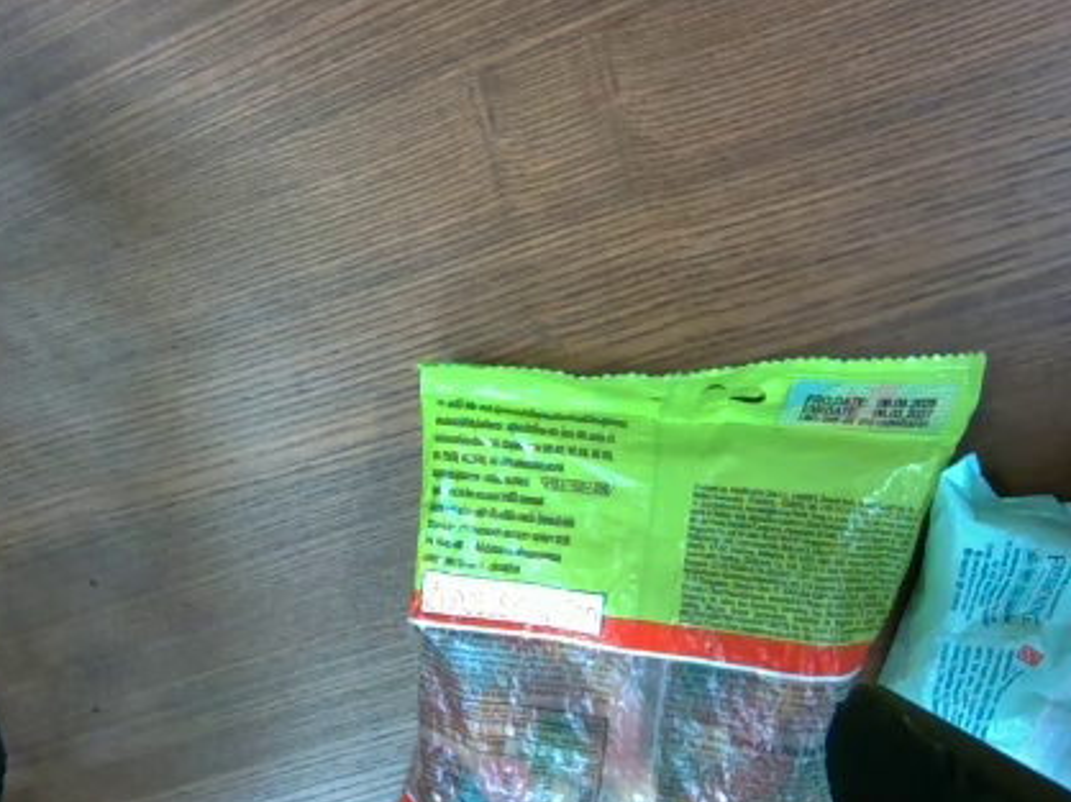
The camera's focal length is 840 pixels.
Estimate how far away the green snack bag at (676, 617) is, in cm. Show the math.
Actual span ~ 12.2 cm
Opposite edges: (414, 598), (874, 632)
Apparent span = sqrt((874 - 414)**2 + (632 - 598)**2) = 461 px
Distance from the camera = focal length * actual span / apparent span = 840 * 12.2 / 461 = 22.2 cm
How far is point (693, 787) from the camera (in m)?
0.23
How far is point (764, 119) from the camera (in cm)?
23.2
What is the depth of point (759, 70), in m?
0.23
